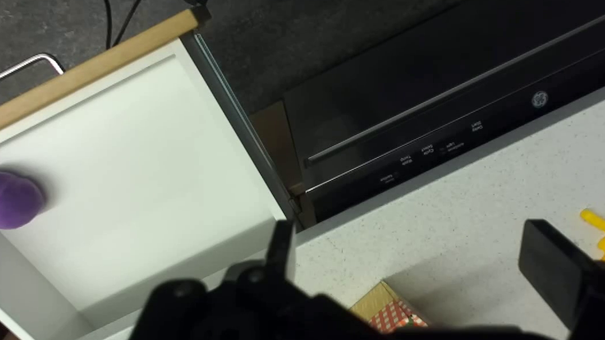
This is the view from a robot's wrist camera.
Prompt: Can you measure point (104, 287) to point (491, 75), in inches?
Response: 25.5

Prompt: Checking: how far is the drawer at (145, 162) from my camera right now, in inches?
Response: 22.6

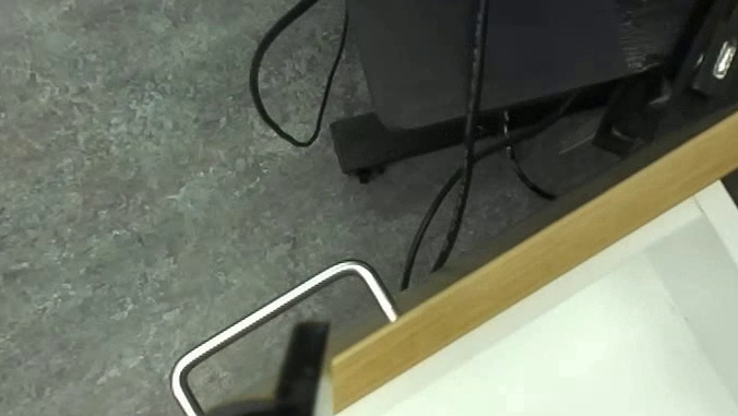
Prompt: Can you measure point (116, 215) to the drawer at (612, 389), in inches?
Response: 33.4

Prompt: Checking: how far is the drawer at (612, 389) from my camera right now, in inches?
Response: 15.3

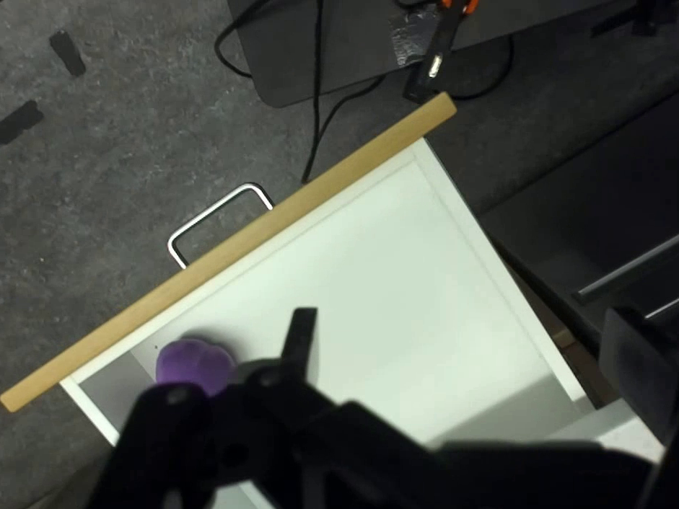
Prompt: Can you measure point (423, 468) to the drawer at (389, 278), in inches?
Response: 17.2

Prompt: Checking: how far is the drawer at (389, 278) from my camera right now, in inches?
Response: 20.3

